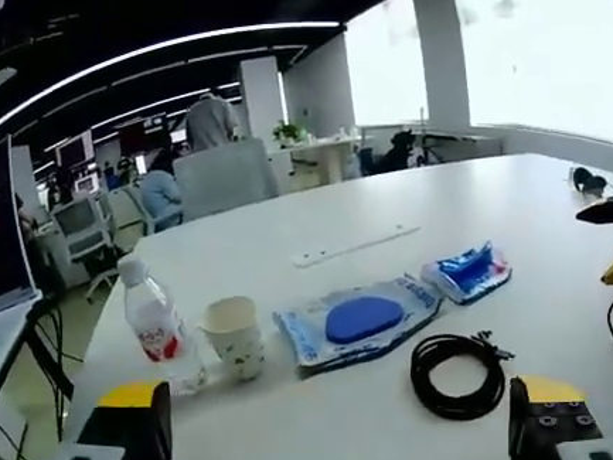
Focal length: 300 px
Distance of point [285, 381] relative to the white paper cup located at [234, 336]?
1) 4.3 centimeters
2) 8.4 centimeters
2
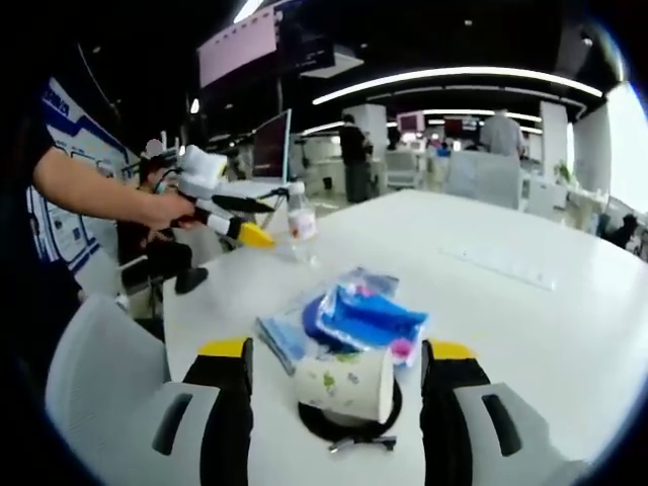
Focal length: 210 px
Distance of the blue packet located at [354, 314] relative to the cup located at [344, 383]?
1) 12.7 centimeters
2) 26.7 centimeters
1
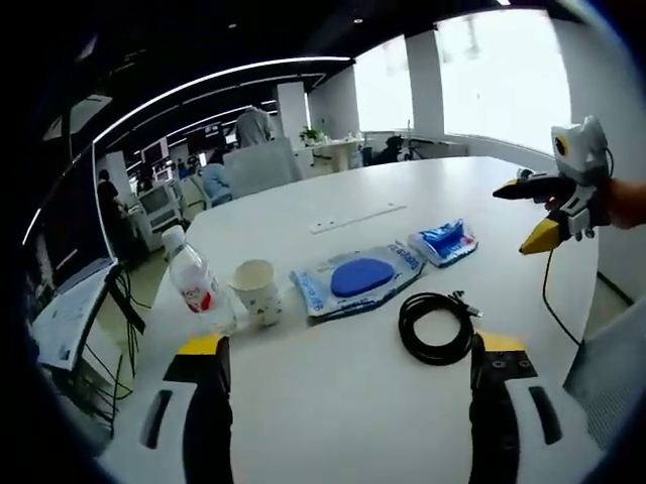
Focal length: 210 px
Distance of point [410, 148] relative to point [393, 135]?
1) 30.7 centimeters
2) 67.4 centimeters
1
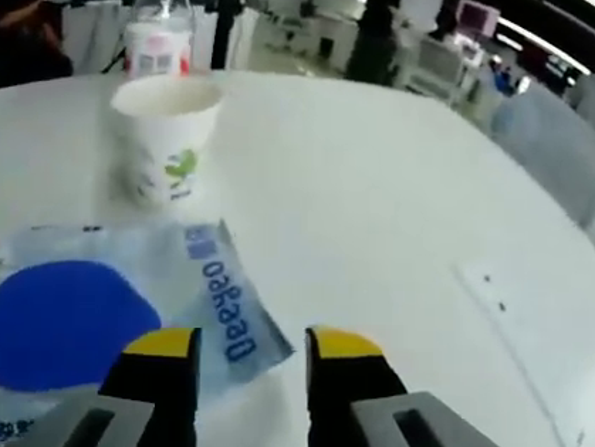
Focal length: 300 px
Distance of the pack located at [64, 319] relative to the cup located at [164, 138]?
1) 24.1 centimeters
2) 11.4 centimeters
2
